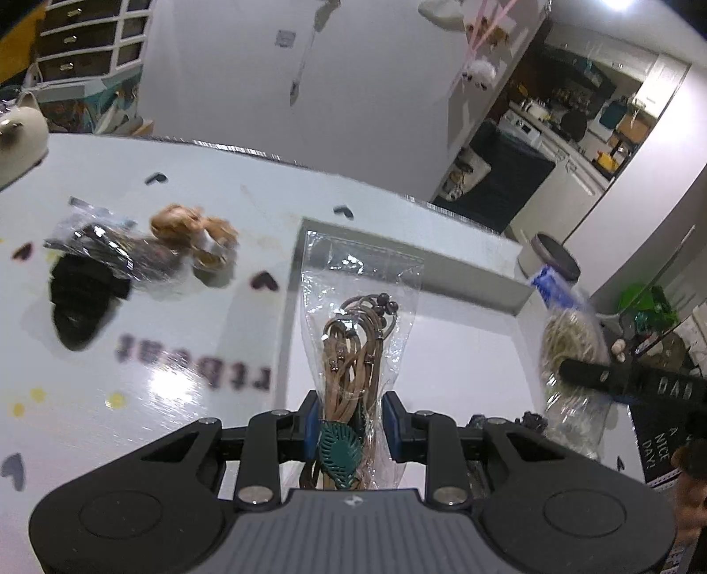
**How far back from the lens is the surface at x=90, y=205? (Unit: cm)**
28 cm

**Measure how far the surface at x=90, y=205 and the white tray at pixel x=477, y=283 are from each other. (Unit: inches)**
19 in

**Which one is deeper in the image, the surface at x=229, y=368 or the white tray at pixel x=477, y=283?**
the white tray at pixel x=477, y=283

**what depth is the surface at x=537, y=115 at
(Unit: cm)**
202 cm

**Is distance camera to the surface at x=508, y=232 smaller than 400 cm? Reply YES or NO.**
YES

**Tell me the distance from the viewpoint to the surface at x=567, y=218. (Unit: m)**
1.68 m

